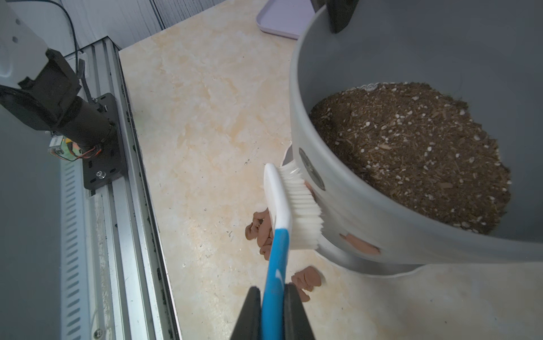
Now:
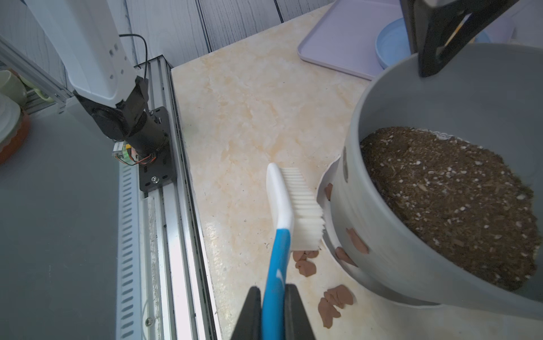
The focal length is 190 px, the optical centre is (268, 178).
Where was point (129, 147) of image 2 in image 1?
[69, 141]
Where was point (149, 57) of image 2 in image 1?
[92, 39]
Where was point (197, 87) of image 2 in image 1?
[149, 70]
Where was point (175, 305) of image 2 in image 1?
[128, 311]
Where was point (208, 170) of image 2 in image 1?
[163, 159]
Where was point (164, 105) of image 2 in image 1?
[111, 92]
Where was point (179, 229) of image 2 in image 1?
[132, 227]
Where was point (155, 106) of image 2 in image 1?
[100, 93]
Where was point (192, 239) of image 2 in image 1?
[147, 236]
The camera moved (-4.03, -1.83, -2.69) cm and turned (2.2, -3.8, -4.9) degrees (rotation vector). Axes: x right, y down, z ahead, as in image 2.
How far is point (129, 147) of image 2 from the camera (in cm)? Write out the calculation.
Same point in image 1: (69, 141)
Lens distortion: small
With the camera's turn undone = (69, 141) rotated by (-2.2, 3.8, 4.9) degrees = (98, 135)
Shift in x = 98 - 129 = -31 px
Pixels from centre = 98 - 268 = -170 px
Depth = (focal length * move right - pixels from centre * move ahead) / shift = (190 * (-4.03) - (-170) * (-2.69)) / (-31) = (-765.7 - 457.3) / (-31) = -1223 / (-31) = 39.5 cm
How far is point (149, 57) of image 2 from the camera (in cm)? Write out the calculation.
Same point in image 1: (92, 39)
Lens distortion: small, but non-square pixels can throw off triangulation
Depth by eye: about 54.9 cm
